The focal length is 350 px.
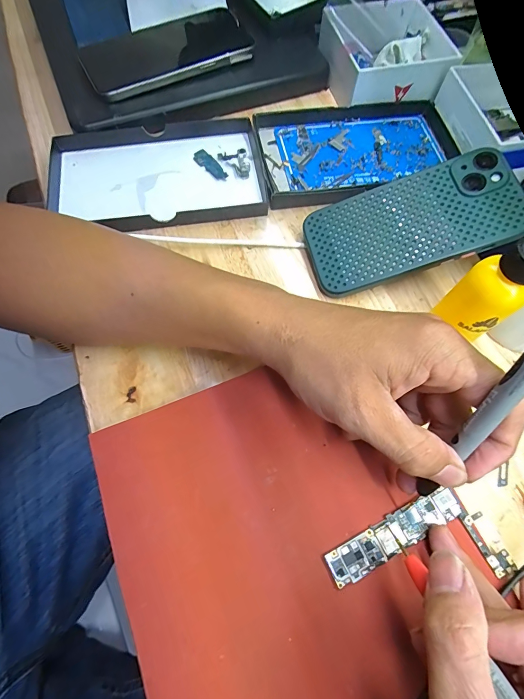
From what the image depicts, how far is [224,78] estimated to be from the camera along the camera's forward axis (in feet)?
1.087

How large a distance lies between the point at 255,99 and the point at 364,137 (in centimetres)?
11.1

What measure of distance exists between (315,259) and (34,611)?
41.0cm

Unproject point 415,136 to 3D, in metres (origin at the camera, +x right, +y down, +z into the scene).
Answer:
(0.143, -0.199, 0.330)

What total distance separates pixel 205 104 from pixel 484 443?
0.352m

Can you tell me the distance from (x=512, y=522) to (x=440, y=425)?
8.7 centimetres

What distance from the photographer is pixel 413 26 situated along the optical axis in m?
0.367

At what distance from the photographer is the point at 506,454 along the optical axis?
158 millimetres

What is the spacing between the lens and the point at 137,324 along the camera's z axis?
210 millimetres

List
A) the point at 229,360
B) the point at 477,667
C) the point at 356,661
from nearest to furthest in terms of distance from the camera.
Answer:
the point at 477,667 < the point at 356,661 < the point at 229,360

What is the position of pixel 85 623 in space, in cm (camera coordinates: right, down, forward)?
(-21.3, 33.0, 42.5)

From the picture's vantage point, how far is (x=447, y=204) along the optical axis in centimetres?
25.1

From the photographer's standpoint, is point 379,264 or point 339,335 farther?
point 379,264

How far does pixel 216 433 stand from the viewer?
8.74 inches

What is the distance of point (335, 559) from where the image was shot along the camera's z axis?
0.636 ft

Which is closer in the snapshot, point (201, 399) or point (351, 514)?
point (351, 514)

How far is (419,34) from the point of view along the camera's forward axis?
34.9 centimetres

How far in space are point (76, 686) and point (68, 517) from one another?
5.96 inches

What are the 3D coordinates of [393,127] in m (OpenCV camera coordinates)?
(0.125, -0.210, 0.335)

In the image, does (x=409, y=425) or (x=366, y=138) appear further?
(x=366, y=138)

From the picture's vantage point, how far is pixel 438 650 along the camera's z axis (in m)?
0.133

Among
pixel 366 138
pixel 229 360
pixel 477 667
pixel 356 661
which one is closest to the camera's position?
pixel 477 667

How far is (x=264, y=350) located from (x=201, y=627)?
14.7cm
